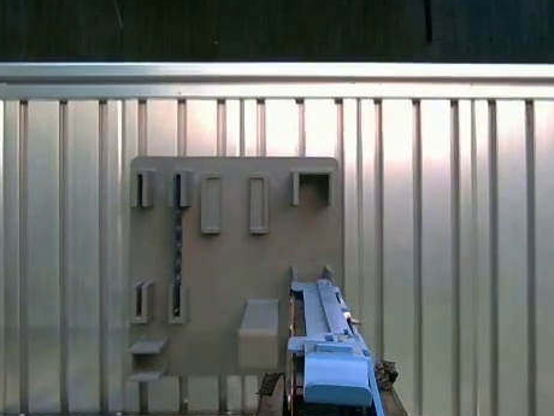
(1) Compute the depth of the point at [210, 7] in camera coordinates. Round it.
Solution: about 129 centimeters
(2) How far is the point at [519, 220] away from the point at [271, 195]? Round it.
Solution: about 26 centimeters
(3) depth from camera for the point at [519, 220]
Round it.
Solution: about 48 centimeters
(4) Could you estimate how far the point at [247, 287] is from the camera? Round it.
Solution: about 47 centimeters
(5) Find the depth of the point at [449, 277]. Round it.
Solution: about 48 centimeters
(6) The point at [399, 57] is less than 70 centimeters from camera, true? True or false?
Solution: false
